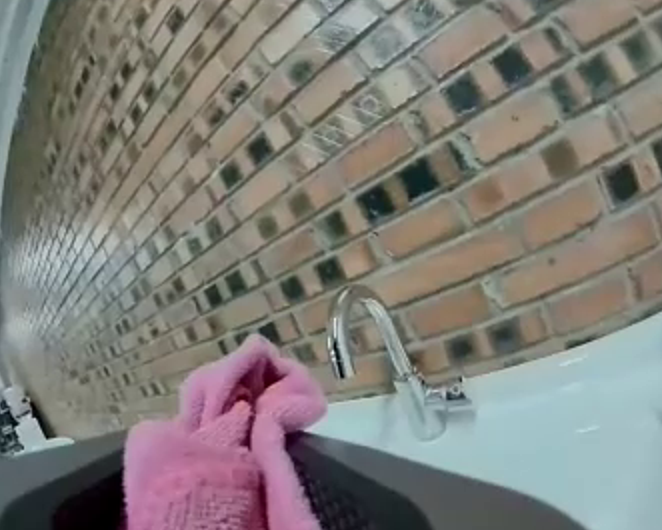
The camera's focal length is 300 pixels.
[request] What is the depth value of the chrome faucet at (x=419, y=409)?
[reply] 40.5 cm
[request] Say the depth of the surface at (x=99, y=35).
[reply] 54.8 cm
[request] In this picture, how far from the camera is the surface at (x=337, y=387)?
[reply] 55.0 cm
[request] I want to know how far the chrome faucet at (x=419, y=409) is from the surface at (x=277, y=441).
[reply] 37.8 cm
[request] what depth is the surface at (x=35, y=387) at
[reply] 184.0 cm
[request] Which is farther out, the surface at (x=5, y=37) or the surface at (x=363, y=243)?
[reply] the surface at (x=5, y=37)
